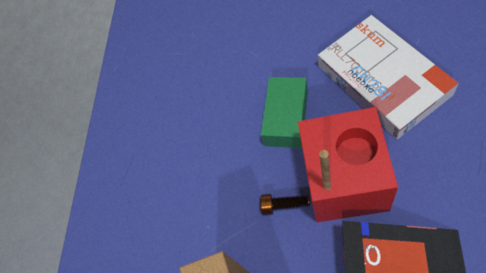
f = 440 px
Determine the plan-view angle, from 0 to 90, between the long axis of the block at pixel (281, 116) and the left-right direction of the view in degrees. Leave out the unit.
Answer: 81
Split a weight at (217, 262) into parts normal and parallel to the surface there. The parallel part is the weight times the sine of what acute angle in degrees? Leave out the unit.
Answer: 0
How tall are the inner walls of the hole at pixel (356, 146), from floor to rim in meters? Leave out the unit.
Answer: 0.019
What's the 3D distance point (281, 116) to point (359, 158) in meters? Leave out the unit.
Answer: 0.089
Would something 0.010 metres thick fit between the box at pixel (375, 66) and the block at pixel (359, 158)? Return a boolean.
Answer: True
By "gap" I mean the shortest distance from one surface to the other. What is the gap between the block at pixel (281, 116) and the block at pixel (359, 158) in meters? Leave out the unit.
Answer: 0.004
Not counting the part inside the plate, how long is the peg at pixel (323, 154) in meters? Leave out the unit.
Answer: 0.066
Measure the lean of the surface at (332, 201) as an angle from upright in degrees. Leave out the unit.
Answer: 1
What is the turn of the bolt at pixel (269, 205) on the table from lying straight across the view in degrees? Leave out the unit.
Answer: 2
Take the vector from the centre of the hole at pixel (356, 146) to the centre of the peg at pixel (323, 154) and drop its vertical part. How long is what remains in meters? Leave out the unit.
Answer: 0.041
